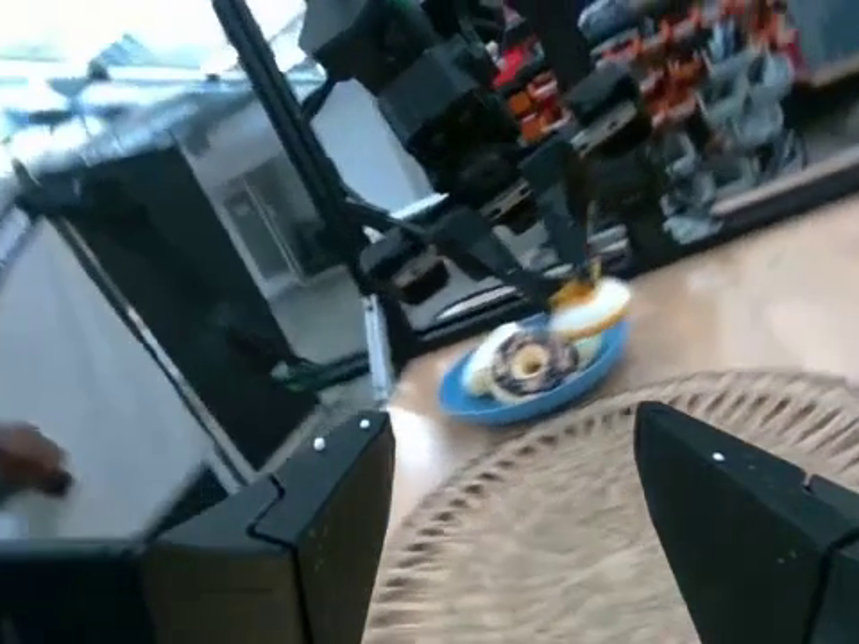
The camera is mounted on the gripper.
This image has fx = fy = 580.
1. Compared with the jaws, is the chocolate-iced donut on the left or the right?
right
